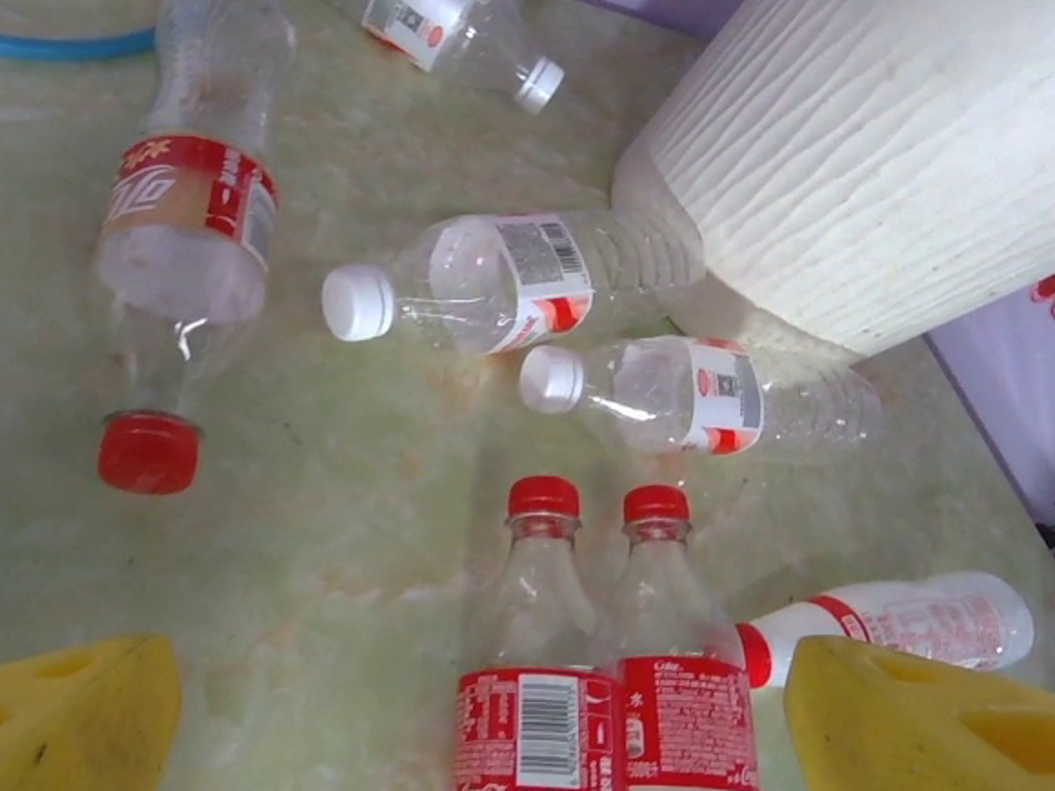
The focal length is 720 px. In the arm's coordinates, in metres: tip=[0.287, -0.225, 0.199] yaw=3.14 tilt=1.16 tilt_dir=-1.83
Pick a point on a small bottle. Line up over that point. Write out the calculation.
Small bottle: at (539, 768)
Spot straight below the gripper: (205, 761)
Gap right in the image ≈ 0.092 m
Gap up in the image ≈ -0.001 m
Image right, in the arm's axes = (cos(yaw), sin(yaw)) = (cos(3.14), sin(3.14)) = (-1.000, 0.002)
Image up, in the arm's axes = (-sin(yaw), cos(yaw)) = (-0.002, -1.000)
Move = gap right × image right + gap up × image up = 0.092 × (-1.000, 0.002) + (-0.001) × (-0.002, -1.000) = (-0.092, 0.001) m
Target = tip + move = (0.287, -0.225) + (-0.092, 0.001) = (0.195, -0.224) m
Length of the move = √((-0.092)² + 0.001²) = 0.092 m
Lined up to begin with (within 0.02 m)? 0.092 ≥ 0.02, so no
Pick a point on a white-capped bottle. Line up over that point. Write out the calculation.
White-capped bottle: at (661, 395)
Spot straight below the gripper: (205, 761)
Gap right in the image ≈ 0.171 m
Gap up in the image ≈ 0.167 m
Image right, in the arm's axes = (cos(yaw), sin(yaw)) = (cos(3.14), sin(3.14)) = (-1.000, 0.002)
Image up, in the arm's axes = (-sin(yaw), cos(yaw)) = (-0.002, -1.000)
Move = gap right × image right + gap up × image up = 0.171 × (-1.000, 0.002) + 0.167 × (-0.002, -1.000) = (-0.171, -0.167) m
Target = tip + move = (0.287, -0.225) + (-0.171, -0.167) = (0.116, -0.392) m
Length of the move = √((-0.171)² + (-0.167)²) = 0.239 m
Lined up to begin with (within 0.02 m)? 0.239 ≥ 0.02, so no
